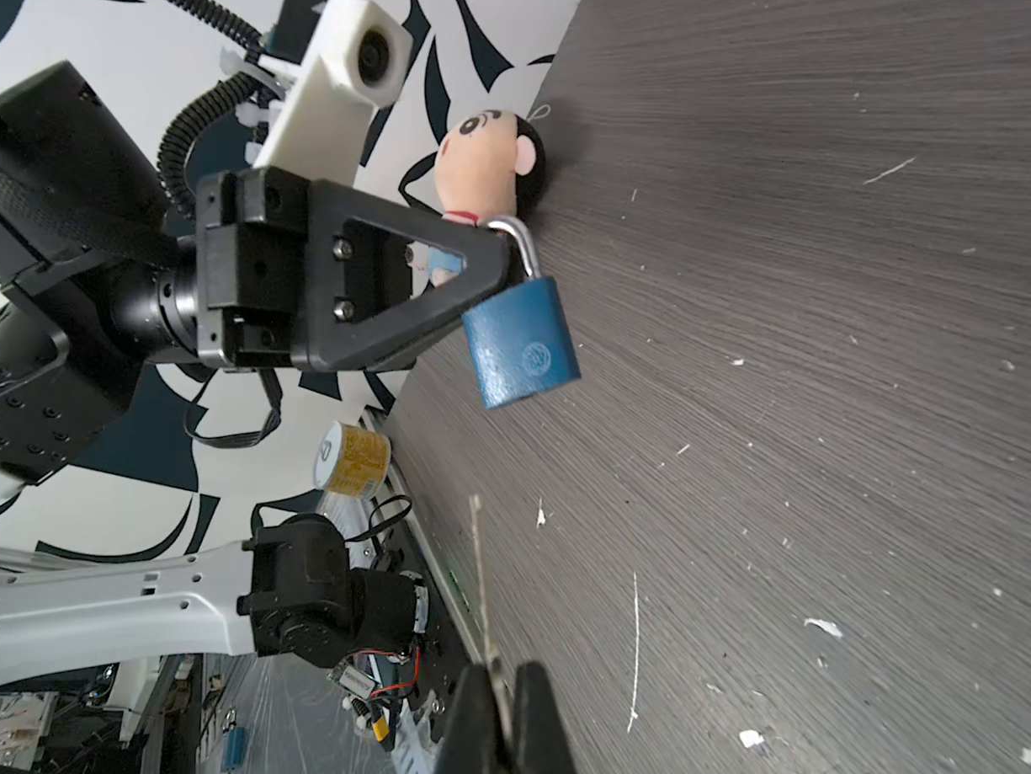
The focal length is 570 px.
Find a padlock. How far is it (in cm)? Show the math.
Position in the image: (519, 339)
Edges: (463, 321), (558, 294)
Apparent span = √((558 − 463)² + (321 − 294)²) = 99 px
Physical span ≈ 3.5 cm
Distance = focal length × physical span / apparent span = 570 × 3.5 / 99 = 20.2 cm
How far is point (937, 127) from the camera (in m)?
0.28
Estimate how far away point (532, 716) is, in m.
0.08
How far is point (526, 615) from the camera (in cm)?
40.5
